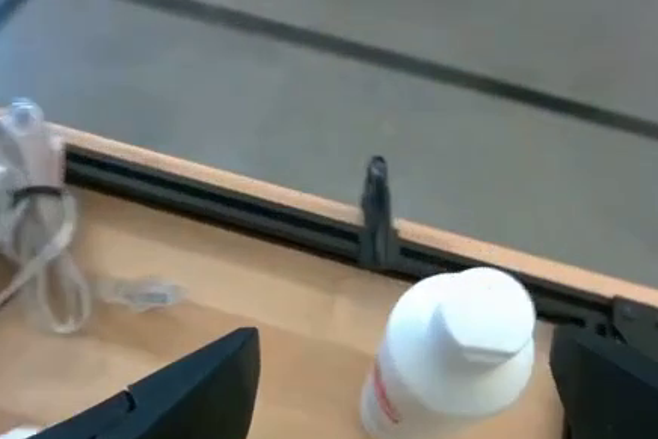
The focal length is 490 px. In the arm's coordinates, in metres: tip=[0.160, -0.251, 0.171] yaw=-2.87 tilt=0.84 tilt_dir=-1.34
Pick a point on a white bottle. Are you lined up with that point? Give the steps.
White bottle: pixel (453, 359)
Going straight down, the gripper lands at: (393, 410)
Gap right in the picture ≈ 0.013 m
Gap up in the picture ≈ 0.007 m
Picture right, in the arm's axes = (cos(yaw), sin(yaw)) = (cos(-2.87), sin(-2.87)) = (-0.963, -0.268)
Picture up, in the arm's axes = (-sin(yaw), cos(yaw)) = (0.268, -0.963)
Move = gap right · picture right + gap up · picture up = 0.013 · (-0.963, -0.268) + 0.007 · (0.268, -0.963) = (-0.011, -0.010) m
Goal = tip + move = (0.160, -0.251) + (-0.011, -0.010) = (0.149, -0.261) m
Distance to move = √((-0.011)² + (-0.010)²) = 0.015 m
Lined up (within 0.02 m)? 0.015 < 0.02, so yes
